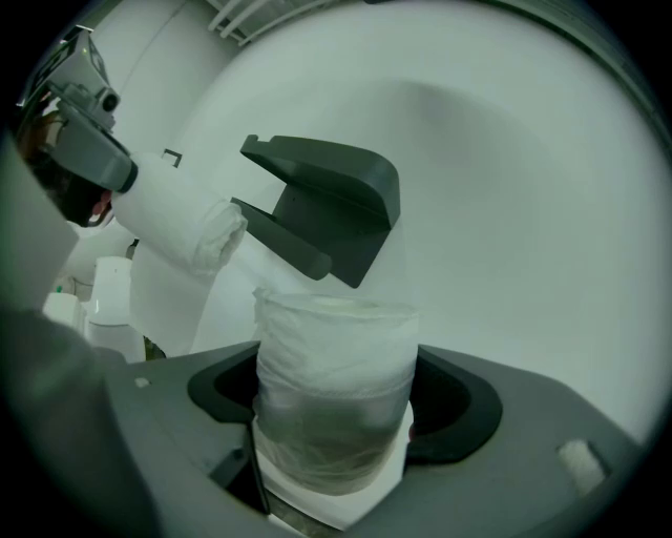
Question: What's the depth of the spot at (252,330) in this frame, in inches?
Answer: 9.0 inches

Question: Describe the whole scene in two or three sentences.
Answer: A fisheye view looks past a grey gripper, whose end is wrapped in whitish, partly see-through material, towards a pale, smooth surface. A dark grey open-sided holder sits on that surface. On the left, another device with a white-wrapped end and a small camera reaches in.

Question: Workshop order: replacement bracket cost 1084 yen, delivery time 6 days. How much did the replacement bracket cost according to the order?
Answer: 1084 yen

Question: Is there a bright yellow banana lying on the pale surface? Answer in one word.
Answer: No

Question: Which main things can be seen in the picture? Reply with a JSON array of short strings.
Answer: ["dark grey holder", "pale surface", "grey gripper with wrapped end", "second device with white-wrapped end", "small camera"]

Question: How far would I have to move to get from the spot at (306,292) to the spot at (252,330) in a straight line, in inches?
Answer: 4.9 inches

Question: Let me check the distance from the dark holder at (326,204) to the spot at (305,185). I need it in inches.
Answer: 1.9 inches

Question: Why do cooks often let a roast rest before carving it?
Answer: Resting helps the meat hold on to more of its juices when it is cut.

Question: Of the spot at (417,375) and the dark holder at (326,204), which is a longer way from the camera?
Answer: The dark holder at (326,204)

